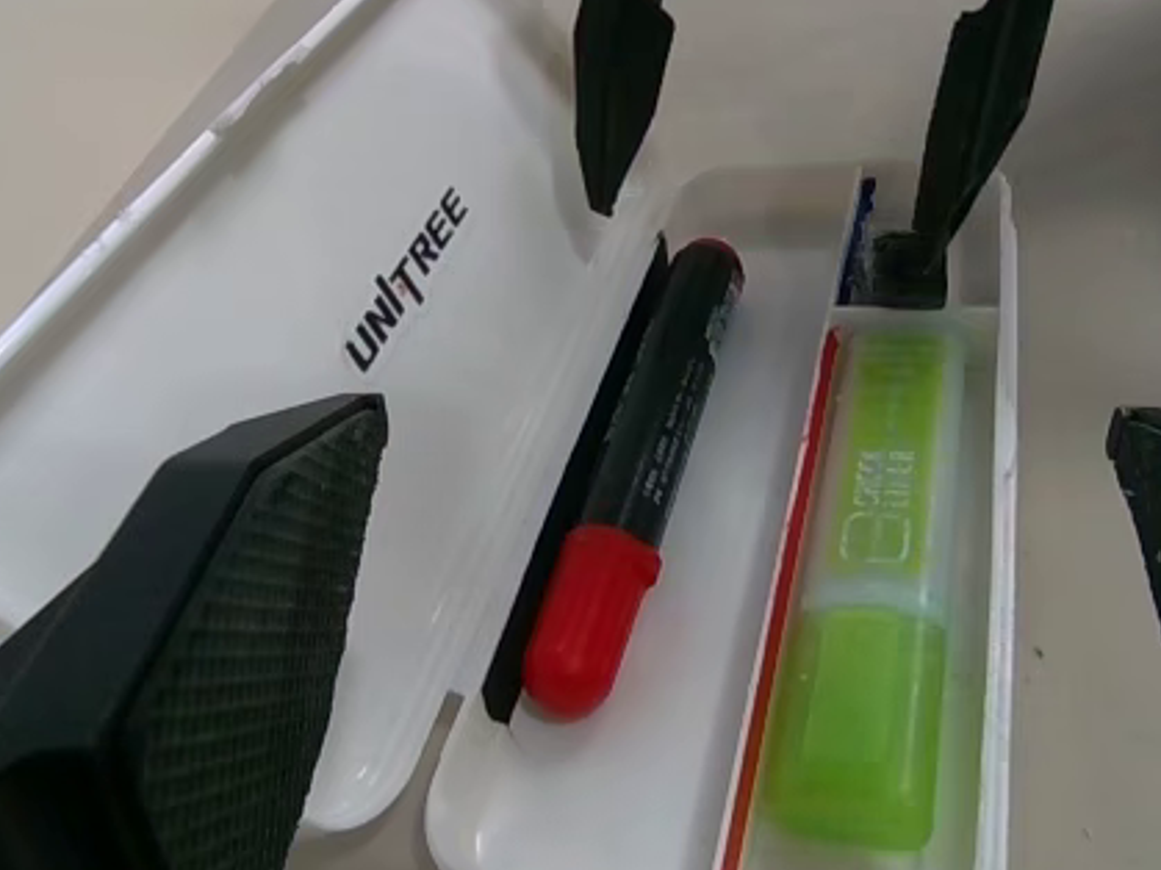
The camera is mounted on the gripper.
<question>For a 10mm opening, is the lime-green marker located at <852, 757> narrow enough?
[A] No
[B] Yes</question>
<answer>A</answer>
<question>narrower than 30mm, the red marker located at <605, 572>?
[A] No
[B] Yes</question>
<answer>B</answer>
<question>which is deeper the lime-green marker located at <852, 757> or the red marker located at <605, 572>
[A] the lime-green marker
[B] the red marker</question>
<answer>B</answer>
